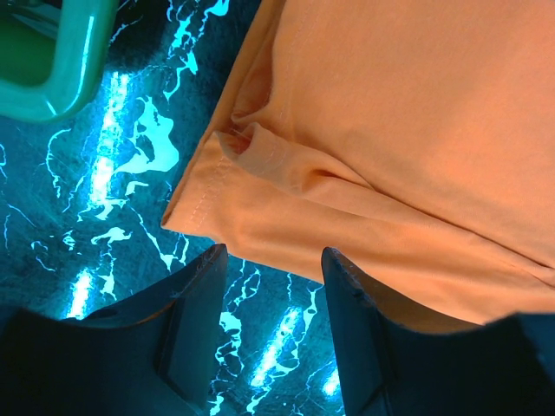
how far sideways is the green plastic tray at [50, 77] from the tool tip 2.6 inches left
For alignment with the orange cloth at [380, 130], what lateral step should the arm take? 2.3 inches right
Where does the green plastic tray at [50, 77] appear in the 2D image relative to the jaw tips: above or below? Above
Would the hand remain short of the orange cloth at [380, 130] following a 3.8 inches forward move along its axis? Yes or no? No
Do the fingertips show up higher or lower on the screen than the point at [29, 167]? Lower
